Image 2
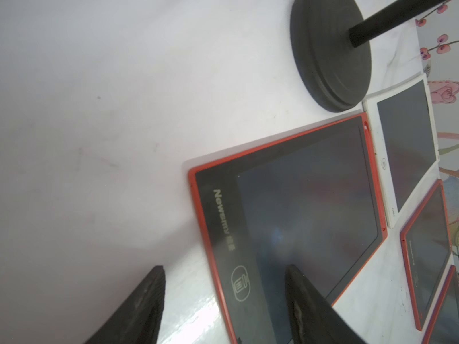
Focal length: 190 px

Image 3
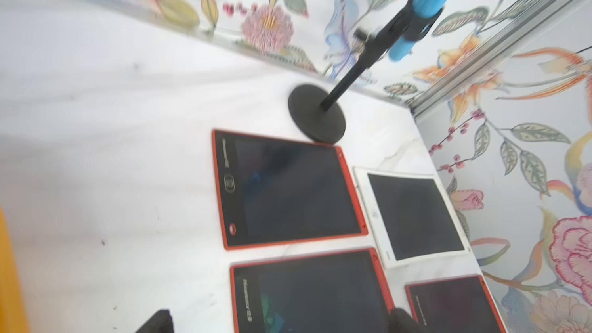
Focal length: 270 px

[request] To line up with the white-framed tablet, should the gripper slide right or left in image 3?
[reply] right
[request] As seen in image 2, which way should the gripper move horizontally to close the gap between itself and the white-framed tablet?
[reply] right
